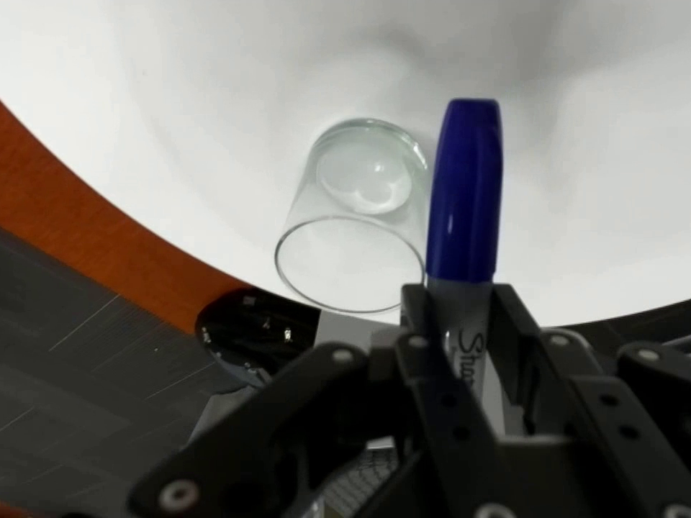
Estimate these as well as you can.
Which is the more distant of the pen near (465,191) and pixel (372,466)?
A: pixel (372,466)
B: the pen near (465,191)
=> A
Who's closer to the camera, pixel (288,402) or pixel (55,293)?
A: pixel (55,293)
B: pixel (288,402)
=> B
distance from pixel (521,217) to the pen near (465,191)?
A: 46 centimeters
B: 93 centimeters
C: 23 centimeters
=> C
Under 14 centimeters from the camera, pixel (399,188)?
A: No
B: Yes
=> A
